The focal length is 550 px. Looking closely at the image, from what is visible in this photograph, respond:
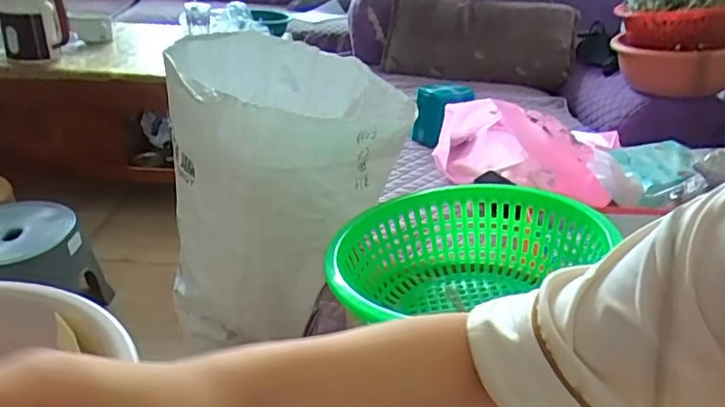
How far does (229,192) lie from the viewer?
0.783 meters

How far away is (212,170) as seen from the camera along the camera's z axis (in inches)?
30.42

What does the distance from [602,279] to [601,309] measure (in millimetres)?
18

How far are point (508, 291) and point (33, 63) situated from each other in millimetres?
1476

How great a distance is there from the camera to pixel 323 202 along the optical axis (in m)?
0.825

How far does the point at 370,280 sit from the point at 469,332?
1.237 ft

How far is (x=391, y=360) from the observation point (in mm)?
316

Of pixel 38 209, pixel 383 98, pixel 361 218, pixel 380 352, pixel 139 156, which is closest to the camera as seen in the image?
pixel 380 352

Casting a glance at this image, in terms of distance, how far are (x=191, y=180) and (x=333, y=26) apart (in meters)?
1.622

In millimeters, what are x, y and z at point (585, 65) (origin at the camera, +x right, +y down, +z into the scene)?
(655, -405, 1630)

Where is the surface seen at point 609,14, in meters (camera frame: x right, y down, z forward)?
(0.760, -0.584, 1.708)

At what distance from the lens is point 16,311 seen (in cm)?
48.5

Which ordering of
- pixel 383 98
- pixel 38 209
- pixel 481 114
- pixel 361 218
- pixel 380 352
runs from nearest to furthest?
pixel 380 352, pixel 361 218, pixel 383 98, pixel 481 114, pixel 38 209

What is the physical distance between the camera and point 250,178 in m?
0.788

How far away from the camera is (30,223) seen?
1272 millimetres

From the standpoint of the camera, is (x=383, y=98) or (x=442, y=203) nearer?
(x=442, y=203)

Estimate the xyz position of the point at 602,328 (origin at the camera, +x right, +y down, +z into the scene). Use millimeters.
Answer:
(124, 64, 286)

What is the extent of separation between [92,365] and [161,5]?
269.5 centimetres

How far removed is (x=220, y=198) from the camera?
2.611 feet

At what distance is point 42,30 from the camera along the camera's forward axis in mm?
1557

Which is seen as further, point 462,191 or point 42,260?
point 42,260

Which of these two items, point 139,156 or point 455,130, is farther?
point 139,156

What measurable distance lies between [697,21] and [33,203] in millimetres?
1547
